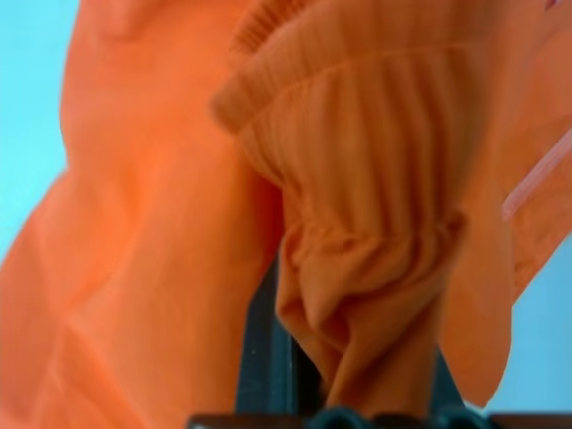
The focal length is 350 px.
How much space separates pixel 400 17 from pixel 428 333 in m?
0.064

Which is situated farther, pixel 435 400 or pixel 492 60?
pixel 492 60

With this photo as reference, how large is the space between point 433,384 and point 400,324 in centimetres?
1.3

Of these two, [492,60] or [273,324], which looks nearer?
[273,324]

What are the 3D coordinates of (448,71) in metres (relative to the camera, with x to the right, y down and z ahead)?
(0.035, -0.030, 0.074)

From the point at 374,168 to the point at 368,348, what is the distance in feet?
0.116

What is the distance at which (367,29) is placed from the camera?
0.072 m

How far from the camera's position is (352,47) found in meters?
0.074

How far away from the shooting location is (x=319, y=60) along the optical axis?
0.246 feet

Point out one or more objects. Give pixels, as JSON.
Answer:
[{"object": "bunched elastic", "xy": [357, 260]}]

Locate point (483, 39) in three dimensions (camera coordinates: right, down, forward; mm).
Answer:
(56, -49, 97)

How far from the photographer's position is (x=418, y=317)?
0.068m

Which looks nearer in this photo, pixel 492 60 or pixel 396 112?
pixel 396 112

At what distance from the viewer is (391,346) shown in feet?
0.217

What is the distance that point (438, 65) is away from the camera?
0.074m

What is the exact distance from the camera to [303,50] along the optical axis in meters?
0.074

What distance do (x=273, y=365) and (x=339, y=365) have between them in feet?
0.042

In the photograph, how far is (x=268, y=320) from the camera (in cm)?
6.6
